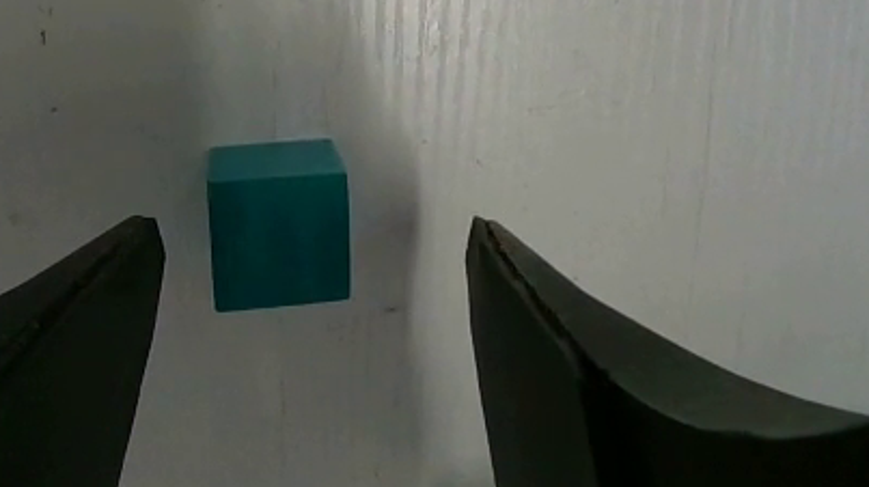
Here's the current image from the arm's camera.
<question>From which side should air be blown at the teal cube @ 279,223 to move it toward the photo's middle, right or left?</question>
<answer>Left</answer>
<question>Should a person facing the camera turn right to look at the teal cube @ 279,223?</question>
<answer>Yes</answer>
